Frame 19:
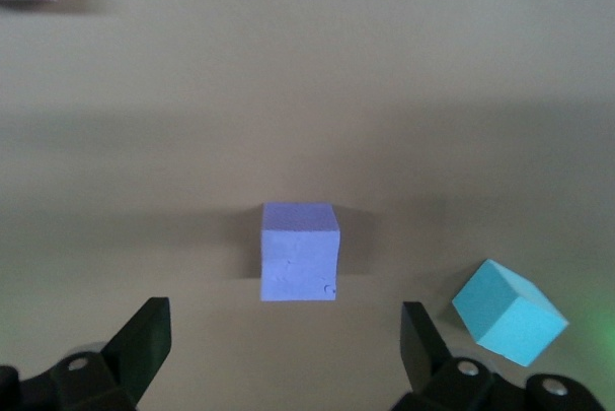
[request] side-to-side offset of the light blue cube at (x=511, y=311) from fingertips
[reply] Right 180 mm
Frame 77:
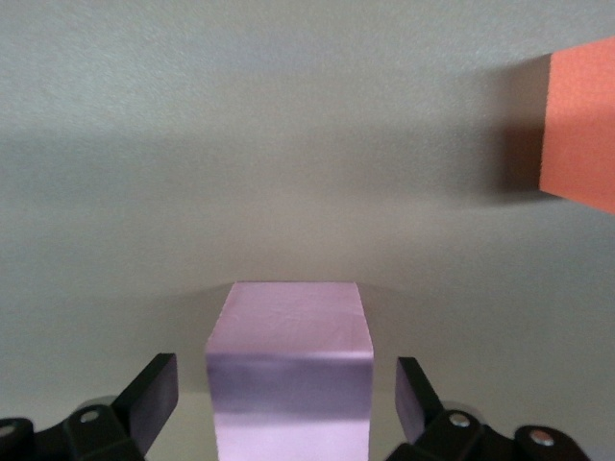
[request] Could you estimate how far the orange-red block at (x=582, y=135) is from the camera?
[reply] Around 140 mm
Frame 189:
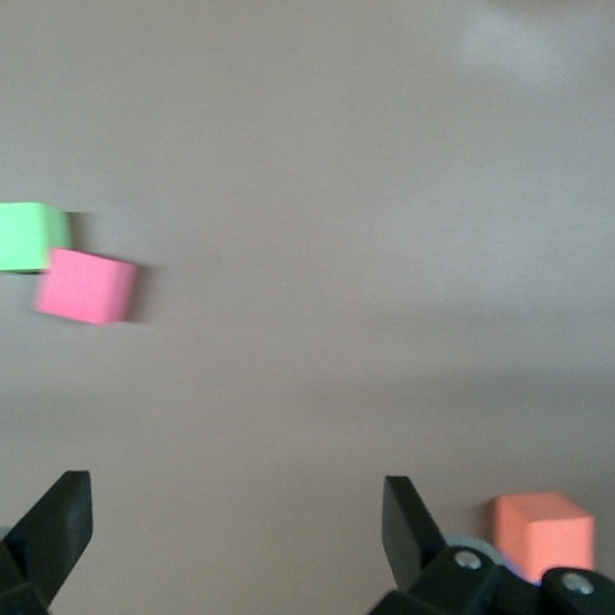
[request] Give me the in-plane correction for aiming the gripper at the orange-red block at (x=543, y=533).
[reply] Right 273 mm, down 176 mm
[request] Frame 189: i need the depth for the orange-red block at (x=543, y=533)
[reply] Around 472 mm
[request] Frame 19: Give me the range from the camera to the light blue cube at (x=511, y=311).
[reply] Around 331 mm
